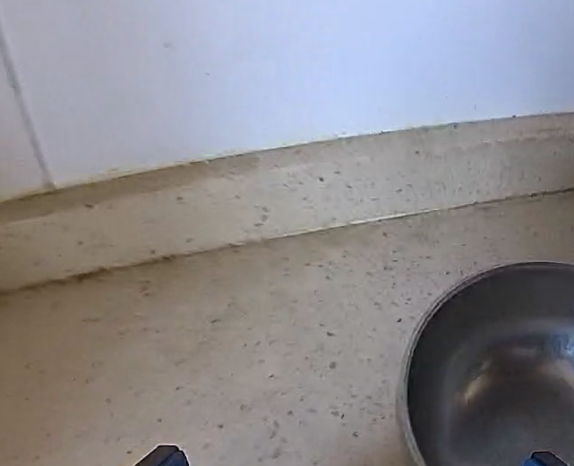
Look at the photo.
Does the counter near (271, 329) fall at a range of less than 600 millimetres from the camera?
Yes.

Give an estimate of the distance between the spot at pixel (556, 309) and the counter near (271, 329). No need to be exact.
That's roughly 121 millimetres.

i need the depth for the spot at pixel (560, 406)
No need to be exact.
Close to 212 millimetres.

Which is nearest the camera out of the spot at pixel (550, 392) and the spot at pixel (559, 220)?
Going with the spot at pixel (550, 392).

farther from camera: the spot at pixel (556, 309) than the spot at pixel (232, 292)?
No.

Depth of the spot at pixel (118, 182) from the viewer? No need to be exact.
It's 288 millimetres away.

